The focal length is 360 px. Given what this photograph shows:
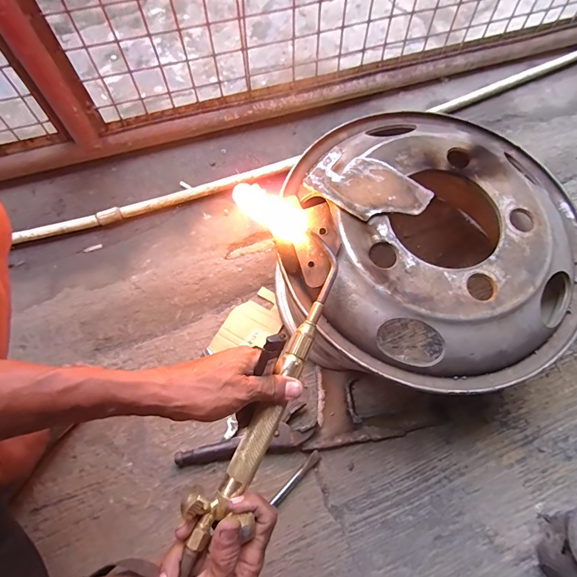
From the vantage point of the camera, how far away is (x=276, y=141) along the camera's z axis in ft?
2.667

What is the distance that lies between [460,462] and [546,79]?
92.3cm

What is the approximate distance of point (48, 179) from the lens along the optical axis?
772 mm

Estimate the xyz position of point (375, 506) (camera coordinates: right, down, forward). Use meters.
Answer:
(0.129, 0.324, 0.516)

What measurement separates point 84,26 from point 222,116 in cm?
49.8

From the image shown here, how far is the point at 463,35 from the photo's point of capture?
83.2cm

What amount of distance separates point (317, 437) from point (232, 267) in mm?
326

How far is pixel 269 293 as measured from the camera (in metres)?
0.658

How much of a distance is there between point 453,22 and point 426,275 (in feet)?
2.250

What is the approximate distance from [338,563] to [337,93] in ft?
2.914

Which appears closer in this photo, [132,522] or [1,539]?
[1,539]

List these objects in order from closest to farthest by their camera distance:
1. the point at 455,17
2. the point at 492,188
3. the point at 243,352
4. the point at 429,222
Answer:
the point at 243,352 → the point at 492,188 → the point at 429,222 → the point at 455,17

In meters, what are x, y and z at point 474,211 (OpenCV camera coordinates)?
(0.365, -0.149, 0.702)

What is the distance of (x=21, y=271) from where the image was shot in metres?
0.683

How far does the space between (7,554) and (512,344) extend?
0.591m

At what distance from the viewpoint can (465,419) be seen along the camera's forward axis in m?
0.563

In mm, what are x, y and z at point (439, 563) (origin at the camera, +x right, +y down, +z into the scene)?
(215, 391, 487)

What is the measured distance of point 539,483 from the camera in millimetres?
528

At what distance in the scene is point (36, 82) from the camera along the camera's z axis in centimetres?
62.2

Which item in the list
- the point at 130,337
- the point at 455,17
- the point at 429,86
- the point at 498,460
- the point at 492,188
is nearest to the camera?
the point at 492,188

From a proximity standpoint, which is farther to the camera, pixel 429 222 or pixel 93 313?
pixel 429 222

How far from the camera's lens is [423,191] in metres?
0.472

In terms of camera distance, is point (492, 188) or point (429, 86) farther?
point (429, 86)
